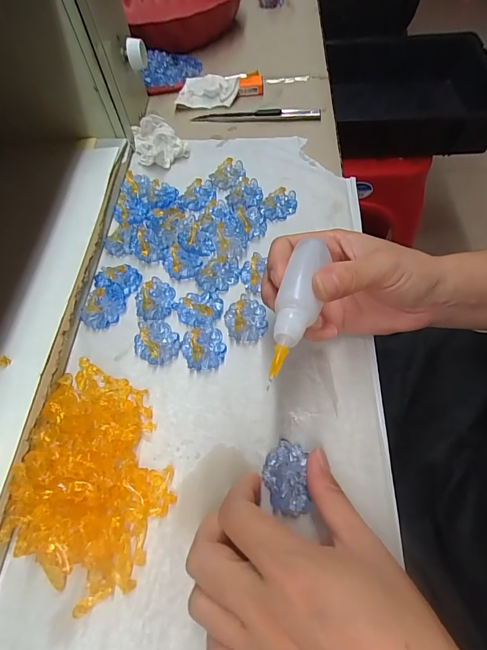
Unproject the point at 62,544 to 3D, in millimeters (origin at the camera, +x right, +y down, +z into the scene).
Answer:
(-90, 108, 177)

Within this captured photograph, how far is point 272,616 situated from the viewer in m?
0.144

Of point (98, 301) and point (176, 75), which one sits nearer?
point (98, 301)

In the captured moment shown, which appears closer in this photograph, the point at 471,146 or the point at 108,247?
the point at 108,247

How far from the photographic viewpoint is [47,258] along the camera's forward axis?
1.457 ft

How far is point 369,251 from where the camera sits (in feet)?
0.705

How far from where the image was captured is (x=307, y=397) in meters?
0.237

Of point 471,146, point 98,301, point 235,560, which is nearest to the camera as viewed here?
point 235,560

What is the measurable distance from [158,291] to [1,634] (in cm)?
21.7

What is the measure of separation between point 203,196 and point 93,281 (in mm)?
127

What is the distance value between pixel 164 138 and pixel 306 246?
248mm

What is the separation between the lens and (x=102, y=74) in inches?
12.31

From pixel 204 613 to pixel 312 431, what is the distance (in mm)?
109

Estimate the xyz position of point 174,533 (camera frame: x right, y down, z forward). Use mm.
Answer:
(-39, 117, 201)

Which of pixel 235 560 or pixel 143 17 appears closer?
pixel 235 560

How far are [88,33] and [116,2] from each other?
0.235ft

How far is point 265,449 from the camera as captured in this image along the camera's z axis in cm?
22.1

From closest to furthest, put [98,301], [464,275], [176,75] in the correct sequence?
[464,275], [98,301], [176,75]

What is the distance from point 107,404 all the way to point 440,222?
5.274 feet

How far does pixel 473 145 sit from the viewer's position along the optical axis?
2.186 feet

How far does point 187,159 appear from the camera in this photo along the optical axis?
0.367m

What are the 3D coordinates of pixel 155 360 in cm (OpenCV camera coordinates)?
(-6.2, 2.5, 25.1)

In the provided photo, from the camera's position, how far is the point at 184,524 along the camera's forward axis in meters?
0.202
